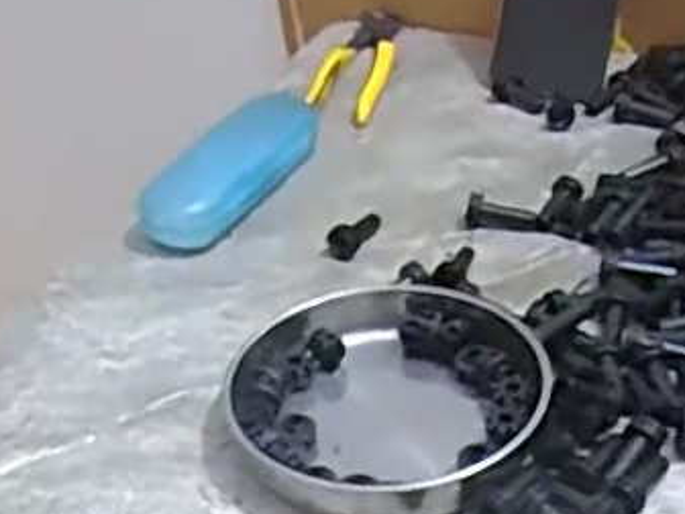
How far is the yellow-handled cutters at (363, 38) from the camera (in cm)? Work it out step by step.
Endpoints: (403, 23), (353, 124)
Physical size ≈ 7.9 cm
Size in the image = √((403 − 353)² + (124 − 23)²) = 113 px
Focal length ≈ 1230 px
Depth = focal length × physical size ÷ size in the image = 1230 × 7.9 ÷ 113 = 86.0 cm
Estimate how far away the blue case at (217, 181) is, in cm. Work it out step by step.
Endpoints: (150, 242), (305, 99)
Physical size ≈ 12.4 cm
Size in the image = √((305 − 150)² + (242 − 99)²) = 211 px
Depth = focal length × physical size ÷ size in the image = 1230 × 12.4 ÷ 211 = 72.3 cm
